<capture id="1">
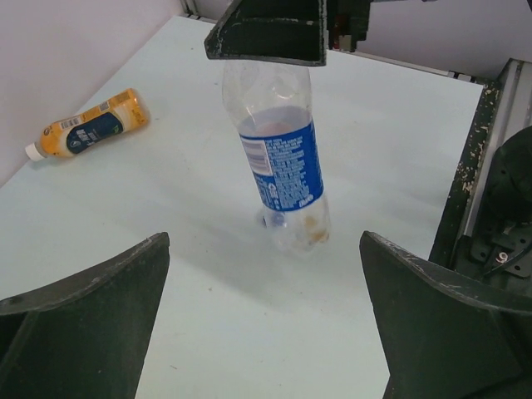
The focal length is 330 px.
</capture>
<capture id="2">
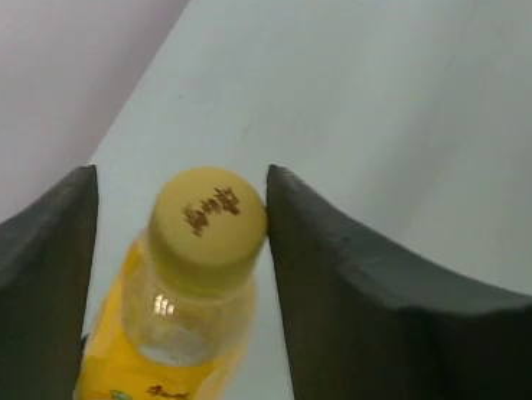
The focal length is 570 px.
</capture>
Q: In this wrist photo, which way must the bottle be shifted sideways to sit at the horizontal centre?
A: Right.
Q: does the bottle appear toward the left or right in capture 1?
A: Left.
